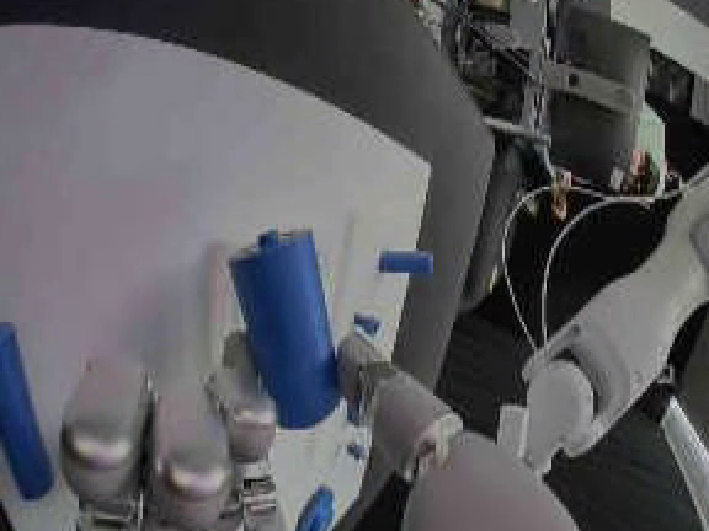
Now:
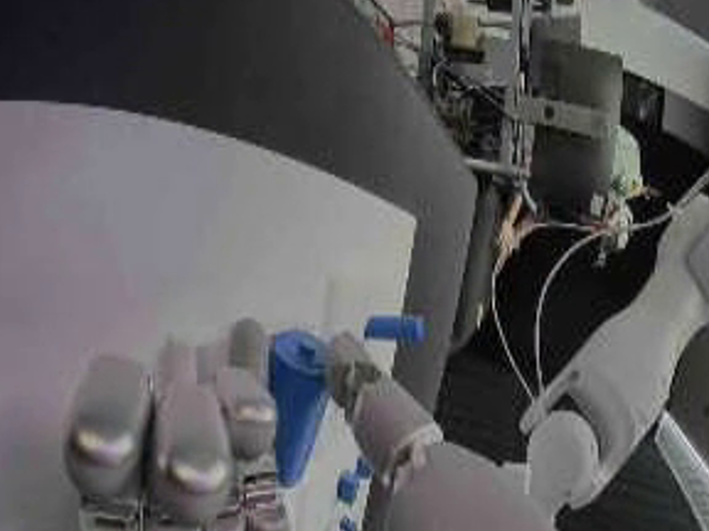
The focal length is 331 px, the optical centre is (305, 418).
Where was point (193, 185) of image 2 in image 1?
[230, 113]
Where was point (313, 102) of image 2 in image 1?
[338, 47]
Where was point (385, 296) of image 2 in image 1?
[400, 234]
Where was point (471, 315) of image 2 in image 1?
[485, 274]
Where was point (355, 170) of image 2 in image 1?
[375, 114]
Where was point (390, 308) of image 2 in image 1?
[404, 245]
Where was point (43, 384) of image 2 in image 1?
[93, 275]
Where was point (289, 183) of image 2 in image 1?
[314, 119]
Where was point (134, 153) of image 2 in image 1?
[181, 81]
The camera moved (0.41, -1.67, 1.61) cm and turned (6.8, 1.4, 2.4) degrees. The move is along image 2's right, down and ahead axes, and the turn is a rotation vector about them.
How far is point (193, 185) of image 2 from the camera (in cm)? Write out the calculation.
In image 1: (230, 113)
Lens distortion: too large to triangulate
Estimated depth: about 11.0 cm
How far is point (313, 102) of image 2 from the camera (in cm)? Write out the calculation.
In image 1: (338, 47)
Lens distortion: too large to triangulate
Estimated depth: about 14.9 cm
